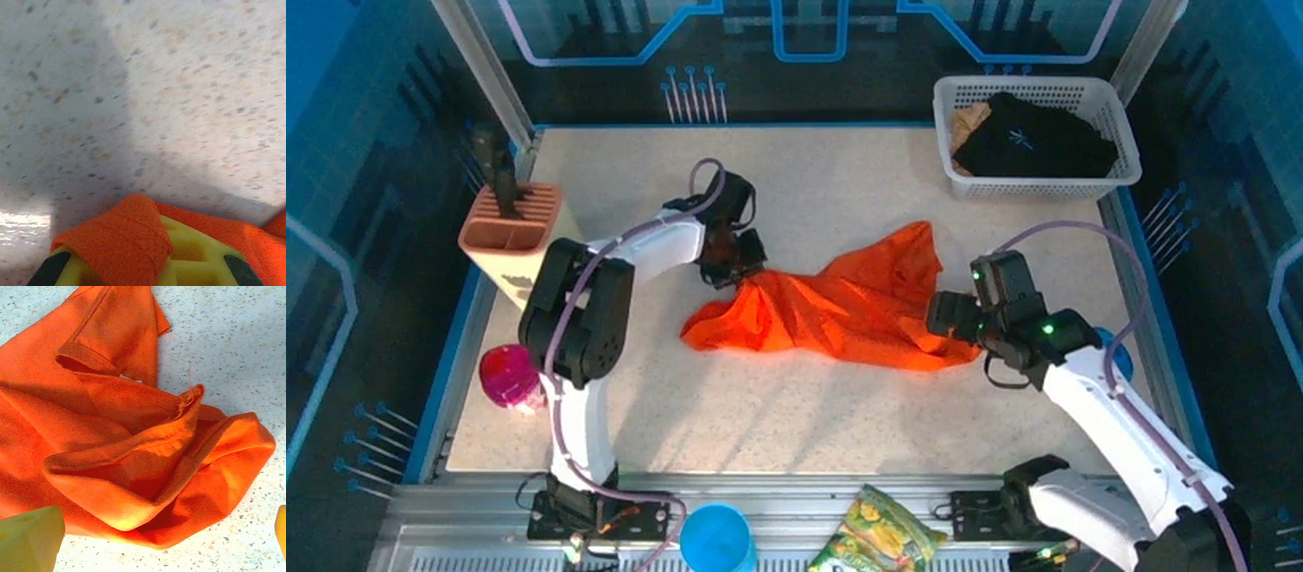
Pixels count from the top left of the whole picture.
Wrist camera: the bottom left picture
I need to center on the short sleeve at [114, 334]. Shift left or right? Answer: My answer: left.
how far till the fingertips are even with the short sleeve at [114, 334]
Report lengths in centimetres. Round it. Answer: 16 cm in the pointing direction.
